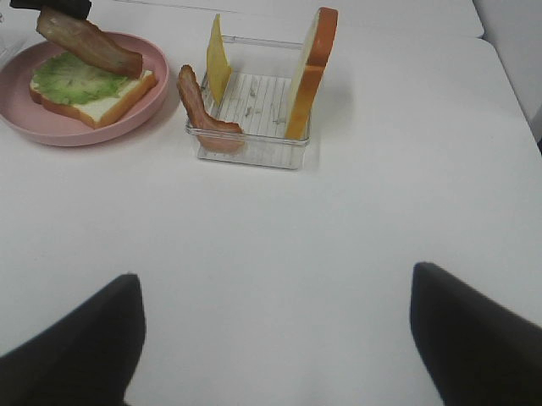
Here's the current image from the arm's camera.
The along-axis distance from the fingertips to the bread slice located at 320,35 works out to 34.1 centimetres.
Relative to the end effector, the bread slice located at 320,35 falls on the right.
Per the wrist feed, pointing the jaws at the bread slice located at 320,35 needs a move up.
